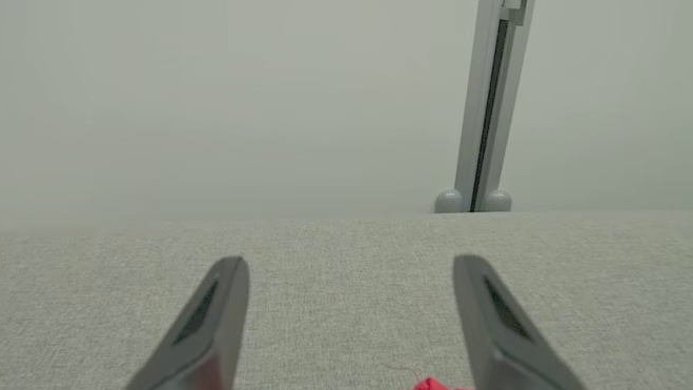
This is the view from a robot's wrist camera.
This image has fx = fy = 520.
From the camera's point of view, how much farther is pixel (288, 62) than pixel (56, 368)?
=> ~427 mm
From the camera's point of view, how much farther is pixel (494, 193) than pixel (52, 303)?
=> ~469 mm
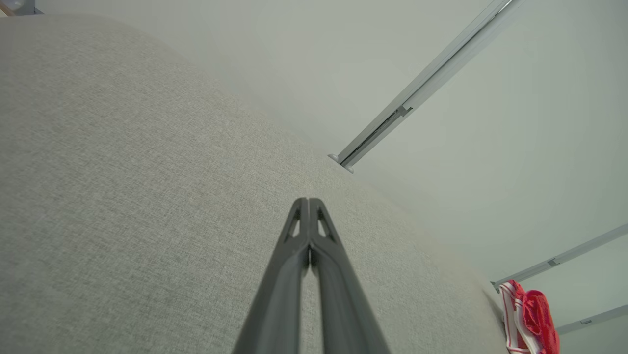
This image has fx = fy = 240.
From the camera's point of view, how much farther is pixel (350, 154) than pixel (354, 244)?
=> ~513 mm
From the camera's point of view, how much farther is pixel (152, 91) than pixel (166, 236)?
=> ~89 mm
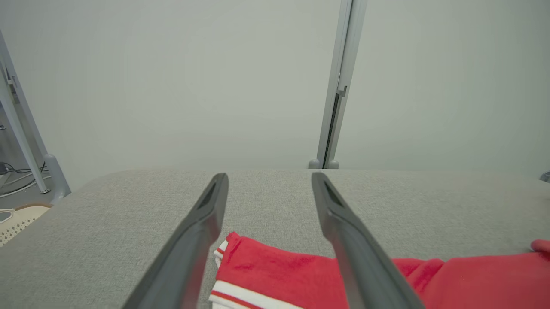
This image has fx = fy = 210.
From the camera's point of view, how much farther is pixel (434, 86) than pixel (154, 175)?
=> ~285 mm
